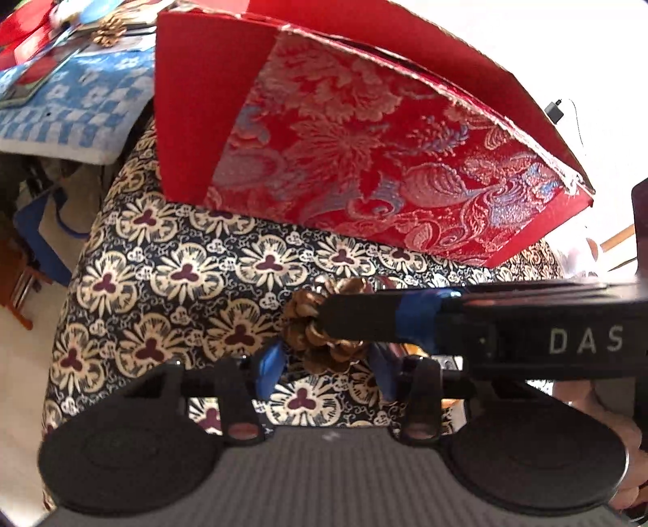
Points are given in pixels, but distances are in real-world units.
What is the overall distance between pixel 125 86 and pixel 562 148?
1.368 feet

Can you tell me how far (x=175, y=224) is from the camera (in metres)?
0.167

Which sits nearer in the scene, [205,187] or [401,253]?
[205,187]

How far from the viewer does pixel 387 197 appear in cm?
17.0

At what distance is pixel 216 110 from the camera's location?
11.3 centimetres

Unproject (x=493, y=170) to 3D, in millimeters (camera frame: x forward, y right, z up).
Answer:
(142, 88, 54)

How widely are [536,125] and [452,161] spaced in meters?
0.169

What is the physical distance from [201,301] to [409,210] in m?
0.134

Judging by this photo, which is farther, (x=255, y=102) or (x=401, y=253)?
(x=401, y=253)

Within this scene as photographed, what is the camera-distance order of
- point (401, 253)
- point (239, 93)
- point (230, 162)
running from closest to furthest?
point (239, 93), point (230, 162), point (401, 253)

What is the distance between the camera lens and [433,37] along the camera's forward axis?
218mm

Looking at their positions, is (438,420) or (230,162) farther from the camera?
(230,162)

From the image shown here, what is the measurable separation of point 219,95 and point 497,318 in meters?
0.130

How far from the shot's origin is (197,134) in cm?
12.5

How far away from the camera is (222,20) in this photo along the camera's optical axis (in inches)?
2.99

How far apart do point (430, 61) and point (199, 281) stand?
0.292 m

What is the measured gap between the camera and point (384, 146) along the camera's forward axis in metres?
0.135

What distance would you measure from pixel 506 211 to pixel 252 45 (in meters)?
0.176

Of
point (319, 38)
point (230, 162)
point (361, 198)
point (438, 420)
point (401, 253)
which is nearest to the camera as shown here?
point (438, 420)

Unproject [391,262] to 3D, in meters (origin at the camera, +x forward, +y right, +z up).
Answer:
(0.216, 0.042, 0.004)

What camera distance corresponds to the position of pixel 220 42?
0.277 feet

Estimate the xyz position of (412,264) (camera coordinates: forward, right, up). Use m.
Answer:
(0.222, 0.059, 0.003)

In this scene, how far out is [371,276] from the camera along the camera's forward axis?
0.652ft
